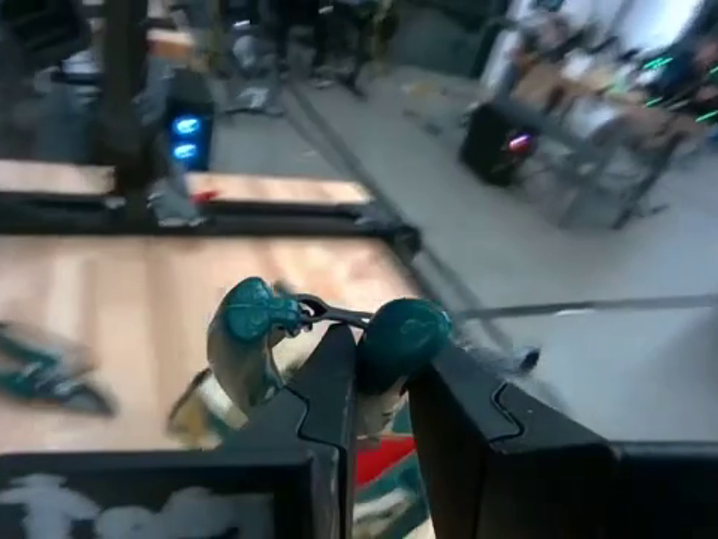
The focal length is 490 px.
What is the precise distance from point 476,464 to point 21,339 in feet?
1.631

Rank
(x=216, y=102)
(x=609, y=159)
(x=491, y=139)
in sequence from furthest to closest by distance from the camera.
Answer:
(x=491, y=139)
(x=609, y=159)
(x=216, y=102)

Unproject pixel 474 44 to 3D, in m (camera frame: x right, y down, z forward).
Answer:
(1.172, -2.285, 4.936)

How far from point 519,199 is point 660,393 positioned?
1.756m

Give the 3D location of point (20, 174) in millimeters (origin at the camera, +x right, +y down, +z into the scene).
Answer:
(-467, -131, 650)

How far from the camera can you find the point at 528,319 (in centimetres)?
228.8

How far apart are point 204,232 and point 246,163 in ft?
7.500

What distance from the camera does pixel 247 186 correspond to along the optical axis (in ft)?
2.638

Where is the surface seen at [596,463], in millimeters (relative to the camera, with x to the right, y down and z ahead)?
(20, 16, 41)

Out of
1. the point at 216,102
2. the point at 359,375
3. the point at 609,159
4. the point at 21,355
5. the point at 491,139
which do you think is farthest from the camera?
the point at 491,139

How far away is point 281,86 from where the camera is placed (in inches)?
166.62

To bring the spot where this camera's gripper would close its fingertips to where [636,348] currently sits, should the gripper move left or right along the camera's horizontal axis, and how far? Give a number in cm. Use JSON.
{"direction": "right", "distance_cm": 131.3}

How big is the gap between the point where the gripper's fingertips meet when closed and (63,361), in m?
0.431

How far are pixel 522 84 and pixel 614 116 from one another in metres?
0.835

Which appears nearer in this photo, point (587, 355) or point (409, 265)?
point (409, 265)

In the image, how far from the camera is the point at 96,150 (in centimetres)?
52.8

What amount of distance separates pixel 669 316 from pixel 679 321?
6.1 centimetres

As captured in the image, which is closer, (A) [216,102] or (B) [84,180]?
(B) [84,180]

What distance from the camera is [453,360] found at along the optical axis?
0.281ft

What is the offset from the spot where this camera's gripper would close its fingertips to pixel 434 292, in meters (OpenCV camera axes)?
(0.097, 0.014, 0.568)

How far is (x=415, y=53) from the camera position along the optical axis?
16.014ft

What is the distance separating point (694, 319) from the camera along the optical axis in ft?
9.004

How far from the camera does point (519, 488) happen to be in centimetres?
5.4

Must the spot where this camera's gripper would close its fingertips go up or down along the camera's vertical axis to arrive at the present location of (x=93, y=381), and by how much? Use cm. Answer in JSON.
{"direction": "down", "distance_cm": 8.2}

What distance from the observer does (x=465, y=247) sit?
270.2 centimetres

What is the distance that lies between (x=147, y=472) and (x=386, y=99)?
16.652 ft

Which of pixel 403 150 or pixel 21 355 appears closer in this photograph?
pixel 21 355
